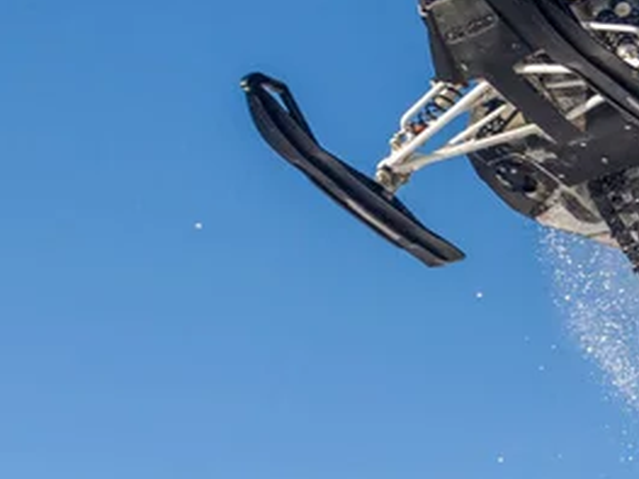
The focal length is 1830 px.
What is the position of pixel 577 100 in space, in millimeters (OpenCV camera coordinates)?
(1605, -862, 11309)

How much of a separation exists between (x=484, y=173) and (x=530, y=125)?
725mm

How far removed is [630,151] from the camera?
11439 millimetres

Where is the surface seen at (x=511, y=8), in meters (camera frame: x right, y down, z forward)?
(1.10, -1.33, 10.44)

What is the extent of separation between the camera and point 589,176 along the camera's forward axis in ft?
38.7

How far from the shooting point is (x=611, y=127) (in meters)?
11.2

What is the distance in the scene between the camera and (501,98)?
11.6m

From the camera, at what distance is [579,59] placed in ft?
34.5

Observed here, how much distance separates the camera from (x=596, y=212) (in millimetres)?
12385

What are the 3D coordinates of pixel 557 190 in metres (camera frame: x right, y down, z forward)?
(1.62, -0.33, 12.34)

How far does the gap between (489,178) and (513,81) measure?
1578 mm

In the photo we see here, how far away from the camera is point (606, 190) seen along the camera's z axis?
11955 mm

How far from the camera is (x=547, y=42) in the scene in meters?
10.5

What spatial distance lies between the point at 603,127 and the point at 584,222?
1.40m

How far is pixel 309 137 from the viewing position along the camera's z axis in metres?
12.1
